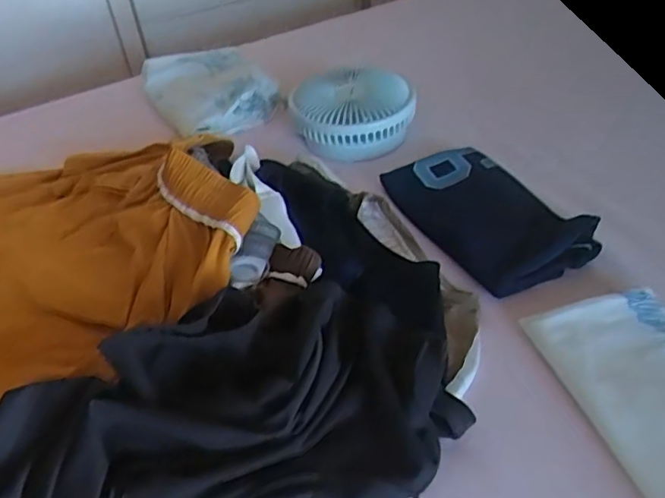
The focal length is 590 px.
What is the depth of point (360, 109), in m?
0.860
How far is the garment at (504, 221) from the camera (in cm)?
71.4
